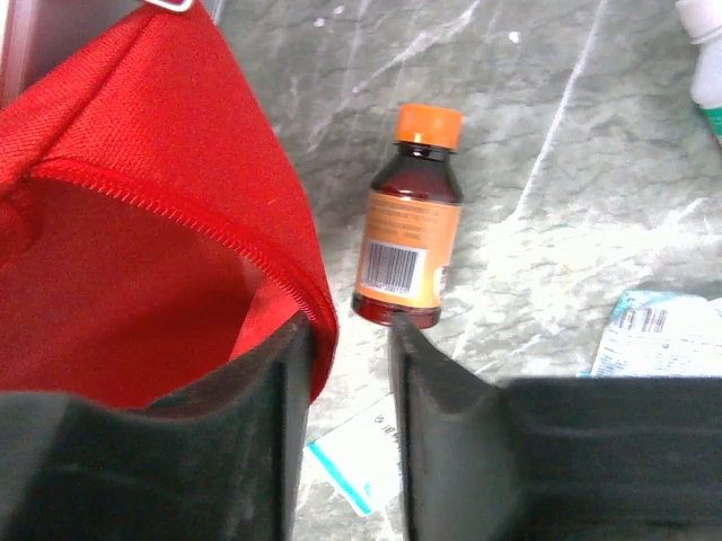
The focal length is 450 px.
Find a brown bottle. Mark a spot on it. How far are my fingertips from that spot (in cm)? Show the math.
Where the fingertips would meet: pixel (360, 317), depth ≈ 14.9 cm
Brown bottle: pixel (414, 197), depth ≈ 19.0 cm
Ahead = object depth − fingertip depth = 19.0 − 14.9 = 4.1 cm
Right of the fingertips ≈ 2.2 cm
Down from the fingertips ≈ -4.7 cm
Distance = √(ahead² + right² + down²) = √(4.1² + 2.2² + (-4.7)²) = 6.6 cm
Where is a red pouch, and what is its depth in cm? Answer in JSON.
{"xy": [129, 304], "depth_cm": 19.5}
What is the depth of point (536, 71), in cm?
21.2
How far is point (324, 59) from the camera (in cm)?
21.7
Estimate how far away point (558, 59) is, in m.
0.21
